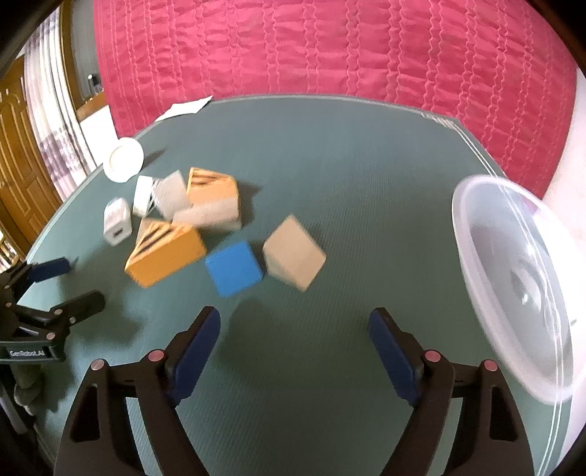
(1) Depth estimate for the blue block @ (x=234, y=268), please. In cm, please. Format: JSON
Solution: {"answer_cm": 13.8}
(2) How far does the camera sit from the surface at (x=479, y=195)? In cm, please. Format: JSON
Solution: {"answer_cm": 15.4}
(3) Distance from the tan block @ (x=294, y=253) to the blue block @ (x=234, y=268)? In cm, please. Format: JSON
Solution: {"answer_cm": 3.9}
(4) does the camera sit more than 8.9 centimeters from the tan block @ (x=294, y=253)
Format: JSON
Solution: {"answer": true}
